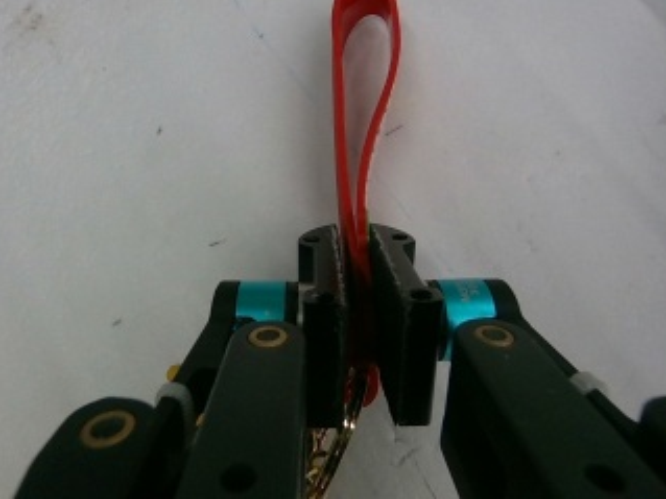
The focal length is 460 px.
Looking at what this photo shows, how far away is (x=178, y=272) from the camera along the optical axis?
11.5 cm

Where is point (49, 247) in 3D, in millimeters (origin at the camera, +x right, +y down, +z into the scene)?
(-77, -1, 118)

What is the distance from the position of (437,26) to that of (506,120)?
3.5 centimetres

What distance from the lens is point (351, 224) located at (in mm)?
100

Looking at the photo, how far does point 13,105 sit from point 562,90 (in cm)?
15.9

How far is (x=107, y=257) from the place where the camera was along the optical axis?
0.117 m

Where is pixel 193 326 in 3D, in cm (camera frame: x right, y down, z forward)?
(-3.5, 1.9, 11.1)

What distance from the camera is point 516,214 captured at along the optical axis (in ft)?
0.382

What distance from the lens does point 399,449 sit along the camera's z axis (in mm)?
102

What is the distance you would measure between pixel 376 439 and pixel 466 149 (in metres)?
0.076

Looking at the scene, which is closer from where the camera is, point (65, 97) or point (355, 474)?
point (355, 474)

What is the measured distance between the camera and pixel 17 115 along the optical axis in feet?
0.425

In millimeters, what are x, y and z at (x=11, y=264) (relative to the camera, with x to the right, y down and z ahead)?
(-87, 4, 117)

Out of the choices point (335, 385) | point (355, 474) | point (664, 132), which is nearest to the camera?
point (335, 385)

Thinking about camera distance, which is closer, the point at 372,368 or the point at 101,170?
the point at 372,368

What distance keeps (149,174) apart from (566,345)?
4.49 inches

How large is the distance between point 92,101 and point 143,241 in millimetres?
48

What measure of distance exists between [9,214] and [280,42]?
0.301ft

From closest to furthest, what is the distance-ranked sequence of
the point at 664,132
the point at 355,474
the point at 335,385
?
the point at 335,385 < the point at 355,474 < the point at 664,132

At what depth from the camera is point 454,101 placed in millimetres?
126

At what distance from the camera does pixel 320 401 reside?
0.242ft

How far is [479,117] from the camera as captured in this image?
0.124 meters

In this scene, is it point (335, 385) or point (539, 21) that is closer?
point (335, 385)
